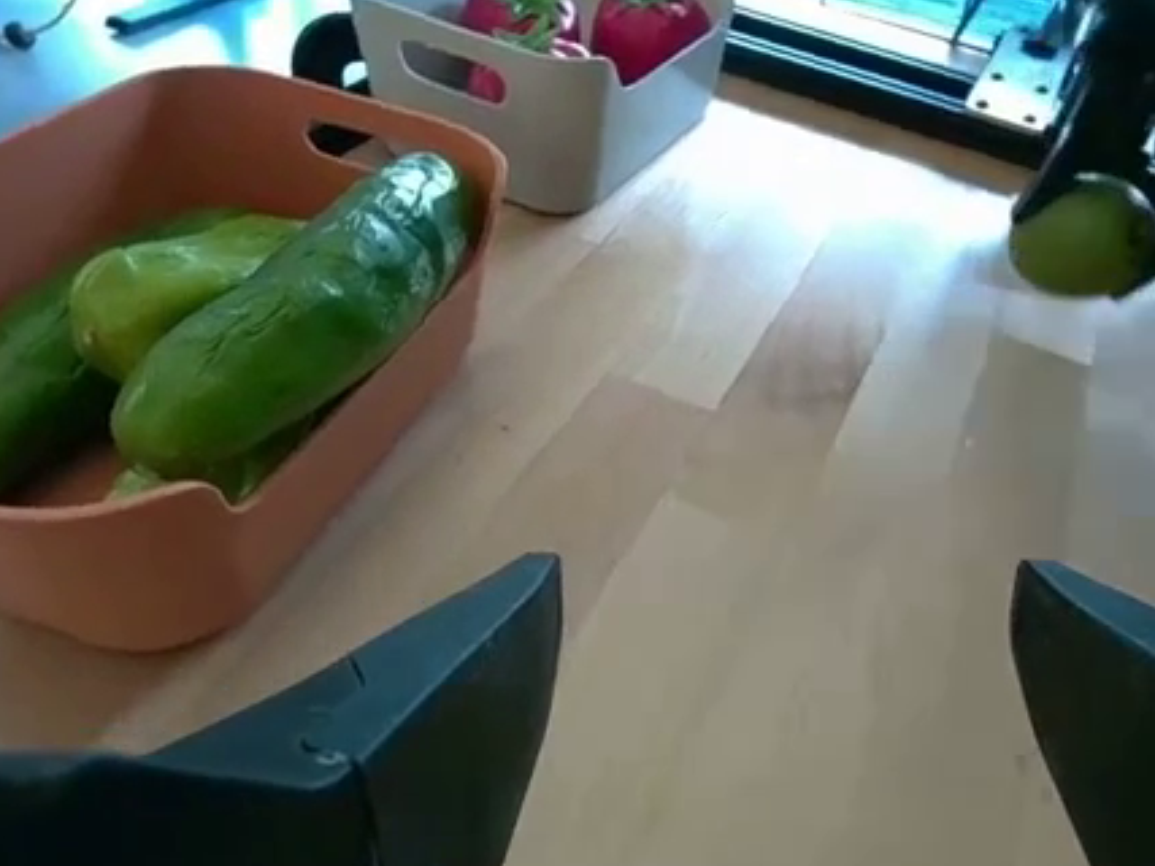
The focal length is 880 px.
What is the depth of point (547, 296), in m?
0.389
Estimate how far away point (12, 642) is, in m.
0.244
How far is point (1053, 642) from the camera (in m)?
0.091
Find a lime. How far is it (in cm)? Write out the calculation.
Position in the image: (1083, 234)
Edge pixels: (1056, 202), (1126, 291)
Span in pixels = √((1126 - 1056)² + (291 - 202)²) = 113 px
True span ≈ 4.7 cm
Depth = focal length × true span / span in pixels = 880 × 4.7 / 113 = 36.6 cm
